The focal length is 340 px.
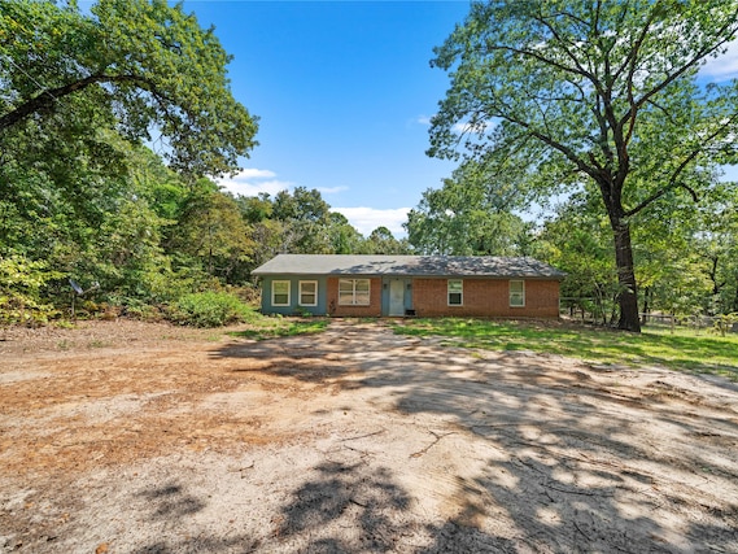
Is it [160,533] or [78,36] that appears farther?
[78,36]

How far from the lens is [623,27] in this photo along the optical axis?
1199cm

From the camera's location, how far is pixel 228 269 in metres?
25.0

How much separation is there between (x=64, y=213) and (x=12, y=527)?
15.1 meters

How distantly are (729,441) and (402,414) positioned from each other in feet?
11.4

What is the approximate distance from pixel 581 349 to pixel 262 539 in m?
9.42

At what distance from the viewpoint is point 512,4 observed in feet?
41.5

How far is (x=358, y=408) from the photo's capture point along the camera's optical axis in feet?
14.2

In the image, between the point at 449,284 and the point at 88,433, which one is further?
the point at 449,284

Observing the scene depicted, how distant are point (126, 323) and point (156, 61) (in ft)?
27.1

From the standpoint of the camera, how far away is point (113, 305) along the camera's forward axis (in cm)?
1361

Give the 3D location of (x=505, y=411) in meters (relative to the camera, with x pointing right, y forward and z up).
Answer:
(1.73, 4.21, -1.70)

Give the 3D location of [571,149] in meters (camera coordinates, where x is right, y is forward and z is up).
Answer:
(8.99, 14.63, 5.61)

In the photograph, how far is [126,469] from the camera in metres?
2.85

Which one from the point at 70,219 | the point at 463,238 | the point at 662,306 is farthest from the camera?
the point at 463,238

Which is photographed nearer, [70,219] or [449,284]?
[70,219]

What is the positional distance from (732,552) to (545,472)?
1090 millimetres

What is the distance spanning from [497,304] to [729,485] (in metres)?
15.4

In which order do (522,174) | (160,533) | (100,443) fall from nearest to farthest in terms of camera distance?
(160,533), (100,443), (522,174)

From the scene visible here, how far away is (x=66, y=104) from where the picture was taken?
9.49 metres

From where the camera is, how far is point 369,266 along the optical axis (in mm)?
18750

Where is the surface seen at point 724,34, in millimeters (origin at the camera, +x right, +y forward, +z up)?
(12321, 11219, 8384)

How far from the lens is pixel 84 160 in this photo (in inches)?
452
